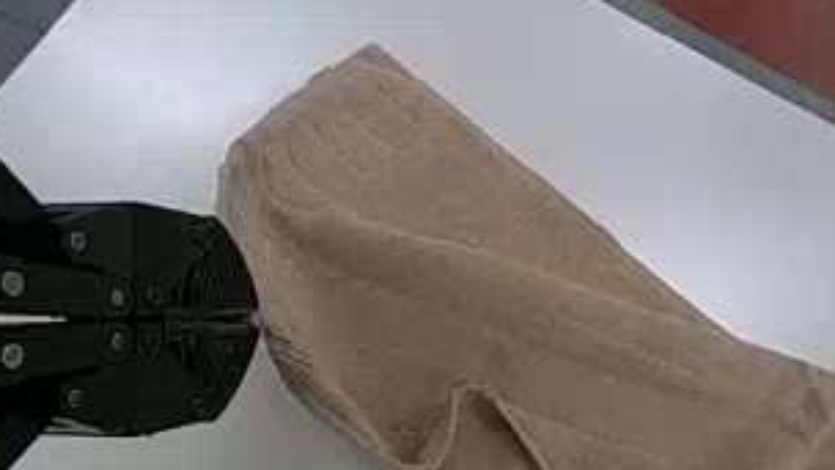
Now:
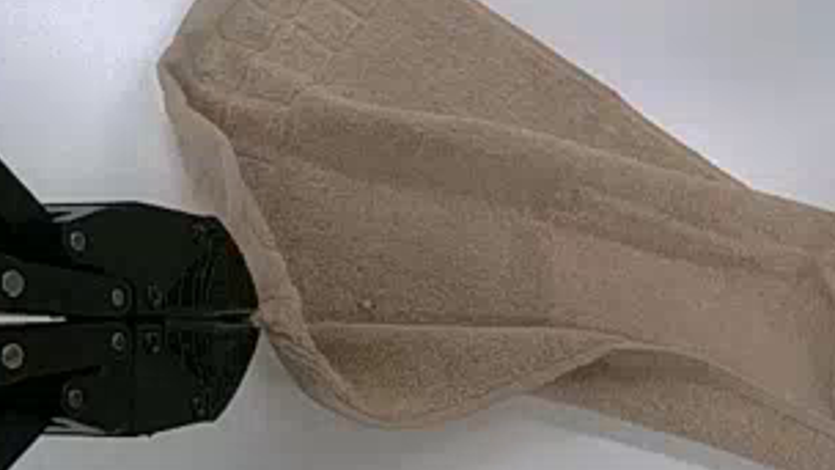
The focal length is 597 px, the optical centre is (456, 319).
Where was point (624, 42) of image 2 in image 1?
[677, 198]
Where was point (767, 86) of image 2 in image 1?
[802, 240]
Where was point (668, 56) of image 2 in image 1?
[715, 211]
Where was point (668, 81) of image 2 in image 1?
[714, 232]
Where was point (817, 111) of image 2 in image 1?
out of view
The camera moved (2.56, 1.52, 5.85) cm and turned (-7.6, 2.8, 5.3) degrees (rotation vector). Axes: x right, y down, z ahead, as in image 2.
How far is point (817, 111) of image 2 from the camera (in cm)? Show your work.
Same point in image 1: out of view, so can't triangulate
Estimated depth ≈ 45.1 cm
